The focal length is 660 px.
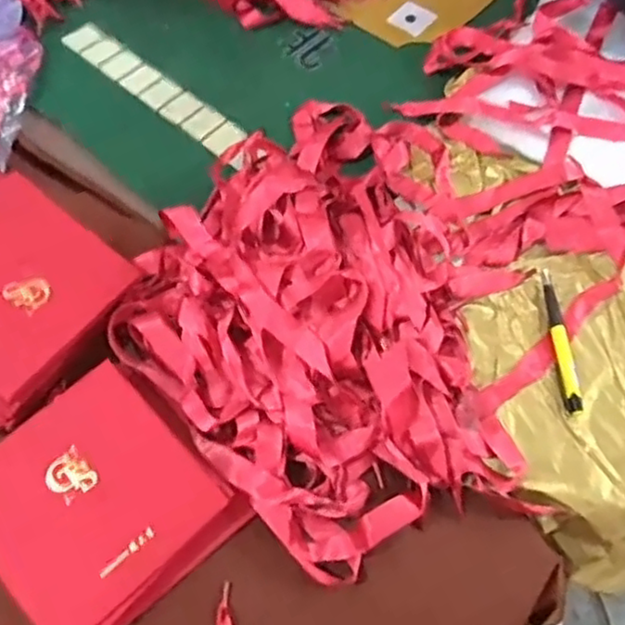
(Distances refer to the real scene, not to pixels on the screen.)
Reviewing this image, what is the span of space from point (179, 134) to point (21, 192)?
16.7cm

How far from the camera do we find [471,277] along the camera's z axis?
574 mm

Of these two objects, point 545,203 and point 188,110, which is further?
point 188,110

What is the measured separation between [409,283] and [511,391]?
119 millimetres

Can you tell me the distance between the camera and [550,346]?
1.781ft

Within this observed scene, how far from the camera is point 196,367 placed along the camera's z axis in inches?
20.25

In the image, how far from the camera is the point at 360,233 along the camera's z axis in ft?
1.683

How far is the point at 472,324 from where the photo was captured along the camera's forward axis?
558 millimetres

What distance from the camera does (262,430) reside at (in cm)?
48.5

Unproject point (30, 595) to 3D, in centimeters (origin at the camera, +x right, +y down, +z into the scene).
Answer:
(-18.0, 18.0, 41.9)

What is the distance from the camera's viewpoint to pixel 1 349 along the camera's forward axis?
1.607ft

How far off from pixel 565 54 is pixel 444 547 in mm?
518

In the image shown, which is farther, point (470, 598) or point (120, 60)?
point (120, 60)

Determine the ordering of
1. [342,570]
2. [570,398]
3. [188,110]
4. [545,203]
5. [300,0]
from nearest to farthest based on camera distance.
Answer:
[342,570], [570,398], [545,203], [188,110], [300,0]

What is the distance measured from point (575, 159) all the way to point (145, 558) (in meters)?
0.497

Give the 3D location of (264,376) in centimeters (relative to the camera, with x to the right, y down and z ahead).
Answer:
(-3.6, 4.9, 49.6)

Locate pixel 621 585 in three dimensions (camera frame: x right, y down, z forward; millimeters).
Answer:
(266, 235, 567)

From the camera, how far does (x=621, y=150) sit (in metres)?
0.629

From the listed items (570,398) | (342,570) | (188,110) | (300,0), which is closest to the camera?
(342,570)

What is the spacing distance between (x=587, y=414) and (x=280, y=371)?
0.242m

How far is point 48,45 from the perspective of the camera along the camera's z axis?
71.7cm

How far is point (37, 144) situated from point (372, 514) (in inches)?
18.35

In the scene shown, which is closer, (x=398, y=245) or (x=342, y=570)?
(x=342, y=570)
